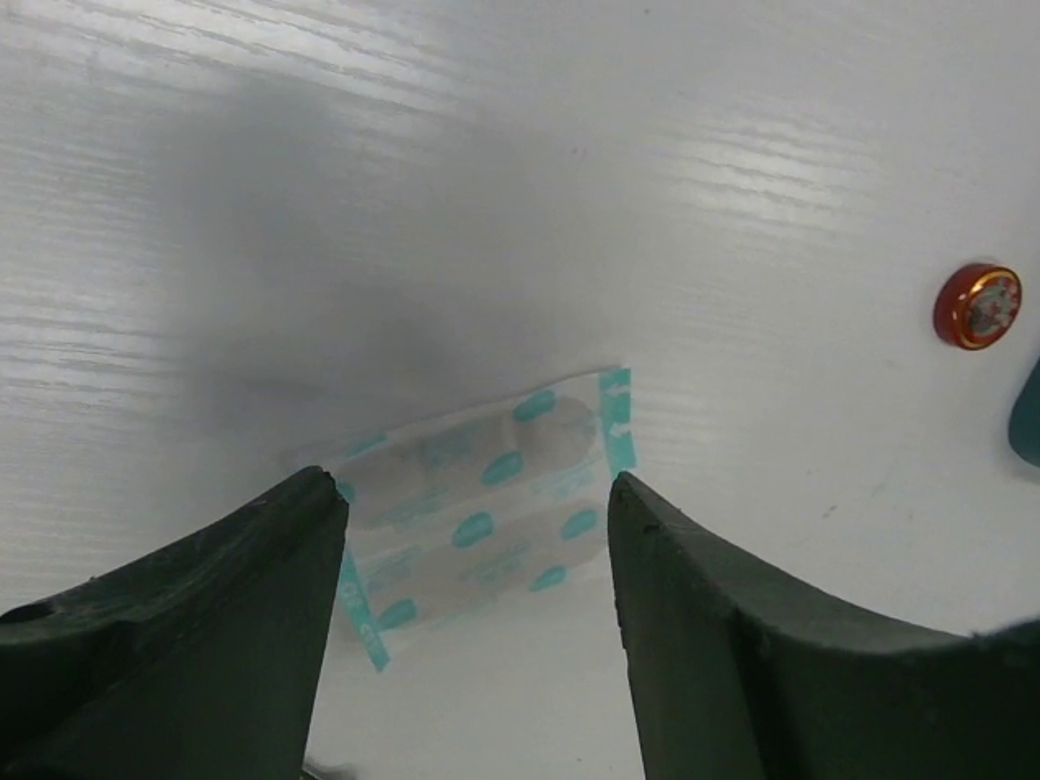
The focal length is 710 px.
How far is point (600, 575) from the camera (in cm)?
21.2
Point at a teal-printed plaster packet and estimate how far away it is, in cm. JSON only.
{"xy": [472, 487], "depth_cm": 18.8}
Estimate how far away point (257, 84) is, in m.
0.14
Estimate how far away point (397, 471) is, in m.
0.18
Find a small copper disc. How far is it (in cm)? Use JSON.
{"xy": [978, 299], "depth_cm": 20.6}
